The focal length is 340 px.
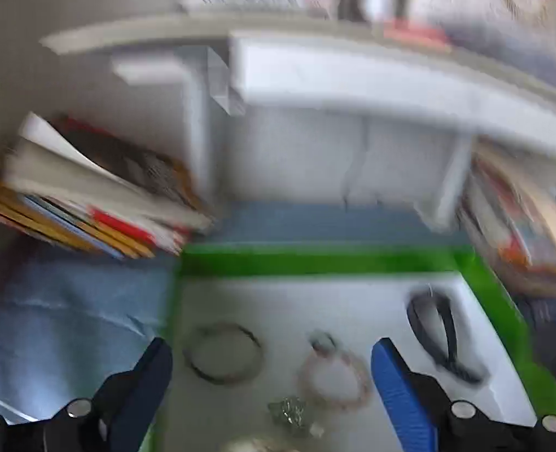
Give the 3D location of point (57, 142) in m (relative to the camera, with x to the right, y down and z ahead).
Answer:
(-0.188, -0.077, 0.240)

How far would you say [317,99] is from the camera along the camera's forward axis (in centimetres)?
14.7

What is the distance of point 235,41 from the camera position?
5.22 inches

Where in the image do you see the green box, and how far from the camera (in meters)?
[318,261], 0.274 meters

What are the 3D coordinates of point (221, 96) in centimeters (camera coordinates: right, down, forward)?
(-2.7, -6.5, 15.8)

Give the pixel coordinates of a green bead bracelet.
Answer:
[290, 413]

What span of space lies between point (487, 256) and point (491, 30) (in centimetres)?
30.8

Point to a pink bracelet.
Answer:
[335, 381]

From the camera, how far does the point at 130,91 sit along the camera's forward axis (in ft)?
1.275

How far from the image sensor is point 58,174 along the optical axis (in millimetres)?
261

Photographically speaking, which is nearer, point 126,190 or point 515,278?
point 126,190

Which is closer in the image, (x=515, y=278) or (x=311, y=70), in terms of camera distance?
(x=311, y=70)

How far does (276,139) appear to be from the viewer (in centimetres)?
45.0

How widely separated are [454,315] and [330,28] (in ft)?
0.899

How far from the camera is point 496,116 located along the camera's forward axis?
5.97 inches

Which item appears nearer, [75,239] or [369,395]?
[369,395]

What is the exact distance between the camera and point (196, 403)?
8.64 inches

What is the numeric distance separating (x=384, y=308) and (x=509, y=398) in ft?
0.480

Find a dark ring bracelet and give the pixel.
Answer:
(220, 360)

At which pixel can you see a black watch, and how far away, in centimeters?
[444,336], 27.3 centimeters

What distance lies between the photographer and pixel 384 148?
18.43 inches

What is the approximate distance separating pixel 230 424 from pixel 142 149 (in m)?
0.362
